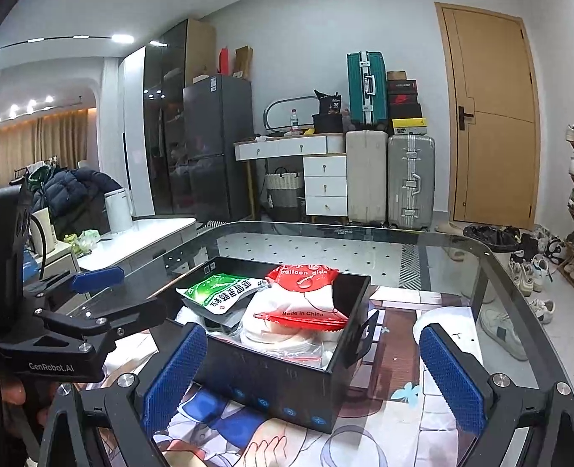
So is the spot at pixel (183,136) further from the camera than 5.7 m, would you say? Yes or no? No.
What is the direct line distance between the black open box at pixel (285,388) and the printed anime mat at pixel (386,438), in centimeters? Approximately 8.6 cm.
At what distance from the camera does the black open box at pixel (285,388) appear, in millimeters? 141 mm, roughly.
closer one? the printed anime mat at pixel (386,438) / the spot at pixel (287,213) The nearer one is the printed anime mat at pixel (386,438).
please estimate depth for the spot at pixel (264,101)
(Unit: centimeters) Estimated at 240.9 cm.
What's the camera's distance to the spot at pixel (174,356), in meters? 0.079 m from the camera.
